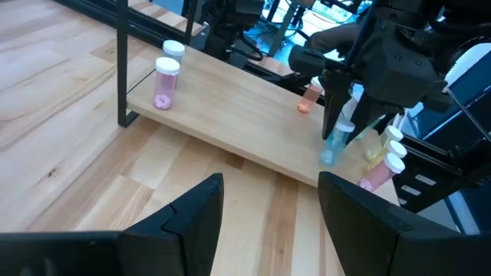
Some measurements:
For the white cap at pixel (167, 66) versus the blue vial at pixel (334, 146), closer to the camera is the white cap.
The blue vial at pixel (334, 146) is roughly 2.8 centimetres across.
